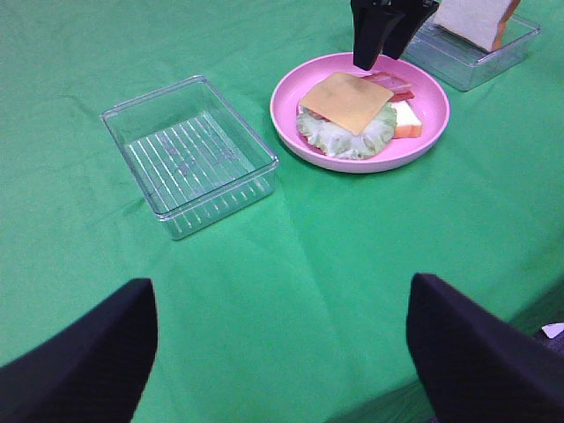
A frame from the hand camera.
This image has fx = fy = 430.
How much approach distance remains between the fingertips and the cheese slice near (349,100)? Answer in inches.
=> 16.4
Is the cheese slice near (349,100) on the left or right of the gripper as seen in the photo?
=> right
